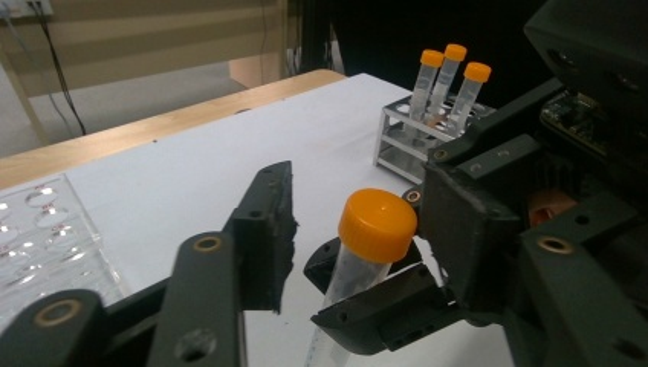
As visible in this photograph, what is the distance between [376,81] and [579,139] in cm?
52.6

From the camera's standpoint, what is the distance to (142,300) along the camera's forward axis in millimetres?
66

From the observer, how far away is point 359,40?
137.5cm

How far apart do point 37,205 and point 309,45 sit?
56.47 inches

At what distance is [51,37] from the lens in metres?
1.158

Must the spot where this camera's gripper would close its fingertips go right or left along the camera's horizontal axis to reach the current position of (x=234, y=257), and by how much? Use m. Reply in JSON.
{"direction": "left", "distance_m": 0.028}

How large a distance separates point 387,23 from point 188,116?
97.2cm

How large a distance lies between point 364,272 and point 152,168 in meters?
0.327

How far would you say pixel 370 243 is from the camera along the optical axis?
88mm

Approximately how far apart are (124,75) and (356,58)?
97.6cm

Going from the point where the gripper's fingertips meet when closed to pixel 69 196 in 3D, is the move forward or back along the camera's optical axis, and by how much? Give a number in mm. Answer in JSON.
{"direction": "forward", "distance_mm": 97}

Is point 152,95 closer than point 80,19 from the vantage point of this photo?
No

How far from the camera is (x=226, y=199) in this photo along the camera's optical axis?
0.325 meters

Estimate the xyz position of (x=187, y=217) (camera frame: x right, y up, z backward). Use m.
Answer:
(-0.124, -0.031, -0.302)

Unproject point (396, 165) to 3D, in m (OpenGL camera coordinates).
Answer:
(0.080, 0.019, -0.366)

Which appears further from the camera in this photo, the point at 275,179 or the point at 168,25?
the point at 168,25

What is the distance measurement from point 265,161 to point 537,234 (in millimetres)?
338

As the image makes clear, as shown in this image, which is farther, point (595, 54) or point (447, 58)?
point (447, 58)

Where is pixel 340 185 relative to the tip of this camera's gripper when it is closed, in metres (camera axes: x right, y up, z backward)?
(0.008, 0.005, -0.242)

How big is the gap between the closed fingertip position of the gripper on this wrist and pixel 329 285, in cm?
3.1

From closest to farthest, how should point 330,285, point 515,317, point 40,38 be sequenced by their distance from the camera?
point 515,317 < point 330,285 < point 40,38

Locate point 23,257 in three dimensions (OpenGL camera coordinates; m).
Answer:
(-0.159, -0.039, -0.175)

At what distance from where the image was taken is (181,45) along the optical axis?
1446 mm

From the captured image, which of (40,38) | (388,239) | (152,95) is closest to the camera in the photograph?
(388,239)

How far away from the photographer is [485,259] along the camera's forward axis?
0.068m

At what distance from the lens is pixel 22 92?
1.193 meters

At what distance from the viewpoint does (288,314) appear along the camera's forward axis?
23.4cm
